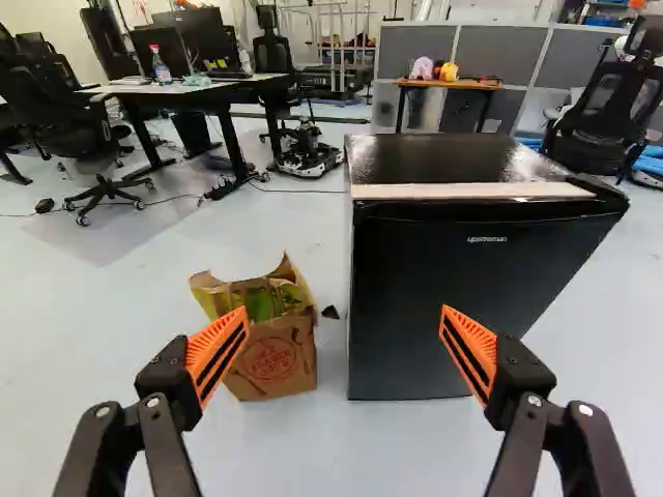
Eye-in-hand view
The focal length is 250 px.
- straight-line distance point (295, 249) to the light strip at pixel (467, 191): 4 ft
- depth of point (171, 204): 6 ft
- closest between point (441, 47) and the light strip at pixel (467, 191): the light strip at pixel (467, 191)
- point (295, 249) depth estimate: 5 ft
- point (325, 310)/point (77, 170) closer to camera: point (325, 310)
